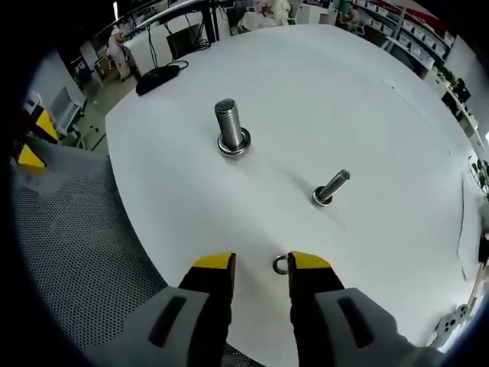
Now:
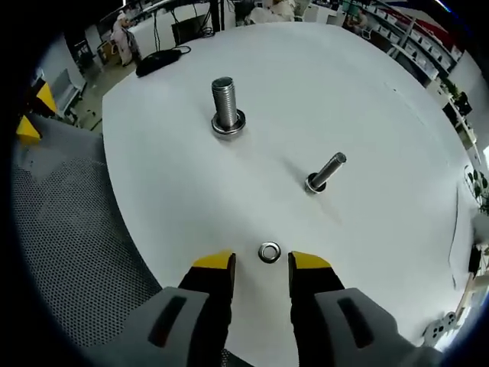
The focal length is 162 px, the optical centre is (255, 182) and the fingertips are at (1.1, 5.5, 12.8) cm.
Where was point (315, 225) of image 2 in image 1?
[324, 236]
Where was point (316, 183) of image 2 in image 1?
[323, 197]
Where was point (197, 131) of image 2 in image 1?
[203, 151]
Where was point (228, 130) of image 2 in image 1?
[235, 150]
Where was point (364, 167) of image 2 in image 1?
[368, 174]
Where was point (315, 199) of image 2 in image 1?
[323, 211]
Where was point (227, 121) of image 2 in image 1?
[233, 142]
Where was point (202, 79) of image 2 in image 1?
[203, 96]
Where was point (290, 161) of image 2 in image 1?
[298, 176]
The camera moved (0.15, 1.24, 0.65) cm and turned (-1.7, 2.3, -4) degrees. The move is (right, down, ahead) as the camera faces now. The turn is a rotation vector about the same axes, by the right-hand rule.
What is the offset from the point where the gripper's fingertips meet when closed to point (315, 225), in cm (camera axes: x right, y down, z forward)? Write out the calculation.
Same point in image 1: (324, 236)
Lens distortion: small
Corrected for the turn = (324, 236) rotated by (1.7, -2.3, 4) degrees = (312, 234)
Parallax in y = 234 - 225 = 9 px, too small to triangulate
Estimated depth ~ 13.9 cm
Right of the camera ~ 5.6 cm
Down from the camera ~ 4.0 cm
Offset = (right, down, depth) - fingertips = (5.6, 4.0, 13.9) - (1.1, 5.5, 12.8) = (4.5, -1.5, 1.1) cm
If I closed now, would that point be between the fingertips? maybe
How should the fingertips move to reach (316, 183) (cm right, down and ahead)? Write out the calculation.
Same point in image 1: (323, 197)
Lens distortion: too large to triangulate
Estimated depth ~ 13.6 cm
Right of the camera ~ 5.4 cm
Down from the camera ~ 0.1 cm
Offset = (right, down, depth) - fingertips = (5.4, 0.1, 13.6) - (1.1, 5.5, 12.8) = (4.3, -5.4, 0.8) cm
If I closed now, would that point be between the fingertips? no
